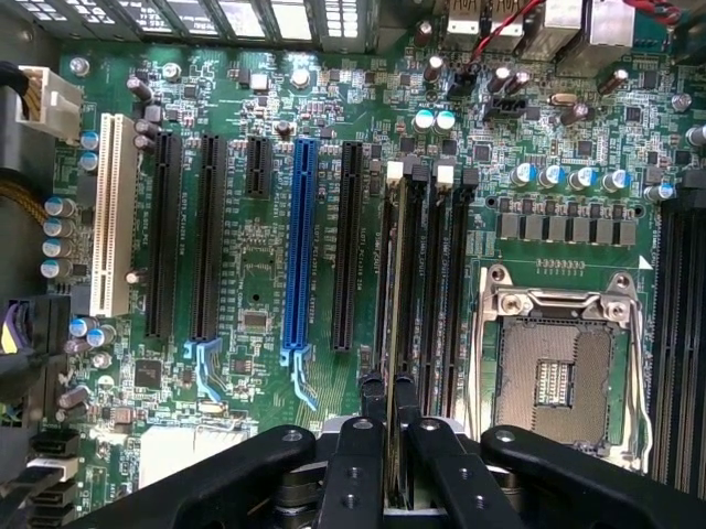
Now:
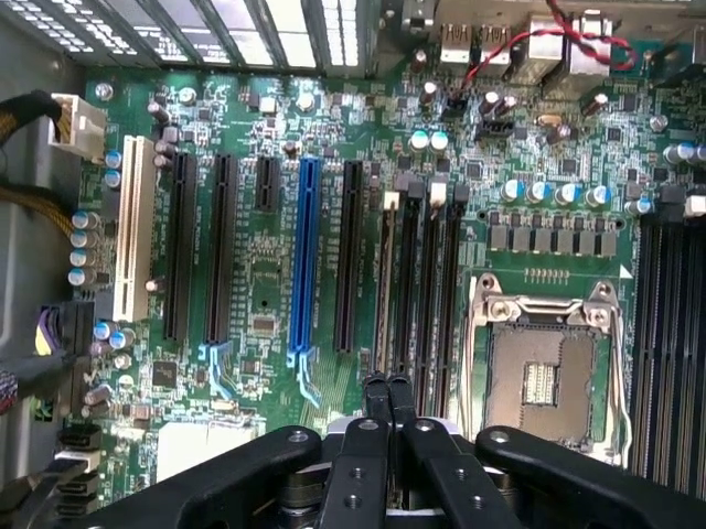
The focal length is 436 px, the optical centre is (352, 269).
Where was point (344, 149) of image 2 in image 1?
[342, 130]
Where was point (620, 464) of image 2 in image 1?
[639, 469]
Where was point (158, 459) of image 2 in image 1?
[140, 466]
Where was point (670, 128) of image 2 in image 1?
[693, 108]
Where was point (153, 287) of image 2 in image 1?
[135, 279]
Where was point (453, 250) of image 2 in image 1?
[461, 239]
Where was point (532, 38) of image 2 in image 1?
[548, 7]
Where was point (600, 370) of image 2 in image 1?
[618, 368]
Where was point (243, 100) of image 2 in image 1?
[232, 77]
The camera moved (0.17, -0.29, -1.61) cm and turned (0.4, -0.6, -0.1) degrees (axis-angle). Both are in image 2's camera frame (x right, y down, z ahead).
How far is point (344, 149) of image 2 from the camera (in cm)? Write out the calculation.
Match in image 1: (342, 130)
Lens distortion: small
Corrected for the turn = (342, 130) rotated by (-0.4, 0.6, 0.1) degrees = (347, 133)
Disparity in y = 133 − 149 = -16 px
Pixels from centre = 133 − 269 = -136 px
Depth = (focal length × move down − pixels from centre × move ahead) / disparity = (436 × (-0.29) − (-136) × (-1.61)) / (-16) = (-126.44 − 218.96) / (-16) = -345.4 / (-16) = 21.6 cm
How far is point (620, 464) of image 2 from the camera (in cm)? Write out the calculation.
Match in image 1: (639, 469)
Lens distortion: small
Corrected for the turn = (639, 469) rotated by (-0.4, 0.6, 0.1) degrees = (646, 475)
Disparity in x = 646 − 620 = 26 px
Pixels from centre = 646 − 352 = 294 px
Depth = (focal length × move right − pixels from centre × move ahead) / disparity = (436 × 0.17 − 294 × (-1.61)) / 26 = (74.12 − (-473.34)) / 26 = 547.46 / 26 = 21.1 cm
